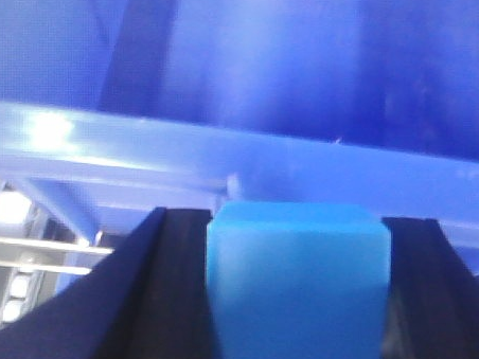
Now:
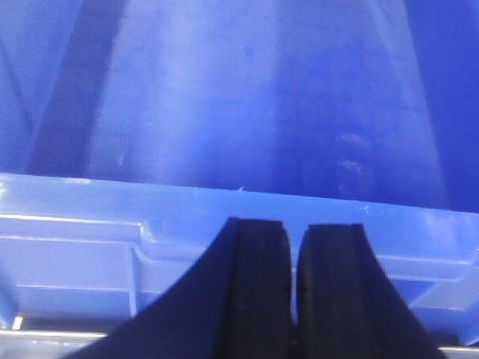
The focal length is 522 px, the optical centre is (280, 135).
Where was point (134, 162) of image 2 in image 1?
[209, 82]
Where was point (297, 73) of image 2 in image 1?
out of view
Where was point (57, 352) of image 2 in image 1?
hidden
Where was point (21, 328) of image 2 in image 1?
[99, 244]
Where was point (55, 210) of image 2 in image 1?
[139, 155]
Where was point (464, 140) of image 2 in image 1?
out of view
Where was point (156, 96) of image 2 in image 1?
[232, 11]
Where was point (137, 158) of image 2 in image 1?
[212, 78]
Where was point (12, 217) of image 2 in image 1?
[95, 161]
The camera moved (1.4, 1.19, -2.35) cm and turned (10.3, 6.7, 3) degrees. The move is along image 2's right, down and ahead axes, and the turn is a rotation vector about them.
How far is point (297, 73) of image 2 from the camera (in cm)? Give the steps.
In image 1: out of view, so can't triangulate
Estimated depth: about 46.2 cm
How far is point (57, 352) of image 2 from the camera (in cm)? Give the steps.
In image 1: hidden, so can't triangulate
Estimated depth: about 28.9 cm
